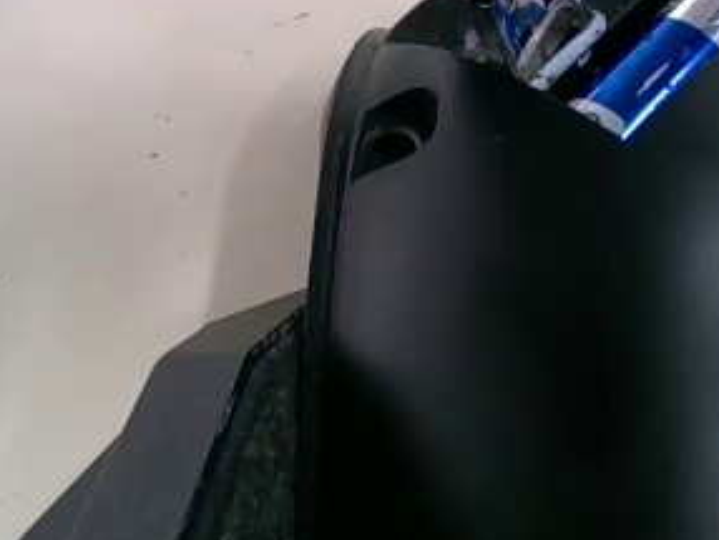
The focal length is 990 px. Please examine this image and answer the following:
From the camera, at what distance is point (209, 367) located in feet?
0.258

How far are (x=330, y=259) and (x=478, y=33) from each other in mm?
29

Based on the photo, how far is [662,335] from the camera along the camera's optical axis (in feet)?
0.257

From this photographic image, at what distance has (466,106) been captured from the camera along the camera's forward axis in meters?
0.091

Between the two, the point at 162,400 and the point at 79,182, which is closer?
the point at 162,400

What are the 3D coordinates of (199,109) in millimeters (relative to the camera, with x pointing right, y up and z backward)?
(-20, 21, -131)

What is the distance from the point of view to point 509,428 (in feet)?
0.255

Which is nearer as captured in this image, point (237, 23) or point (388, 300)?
point (388, 300)

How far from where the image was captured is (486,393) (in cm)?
7.9

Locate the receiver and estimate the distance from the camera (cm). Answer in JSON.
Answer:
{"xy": [541, 26], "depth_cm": 10.1}

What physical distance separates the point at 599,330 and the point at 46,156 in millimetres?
81

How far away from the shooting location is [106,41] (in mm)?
139

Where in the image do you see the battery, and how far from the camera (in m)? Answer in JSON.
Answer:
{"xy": [647, 66], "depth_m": 0.094}

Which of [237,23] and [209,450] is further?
[237,23]

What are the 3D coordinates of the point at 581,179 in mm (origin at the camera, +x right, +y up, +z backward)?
(20, 8, -86)

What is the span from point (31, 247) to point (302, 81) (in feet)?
0.126

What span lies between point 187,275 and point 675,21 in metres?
0.062

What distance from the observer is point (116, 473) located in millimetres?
68

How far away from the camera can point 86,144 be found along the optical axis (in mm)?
132
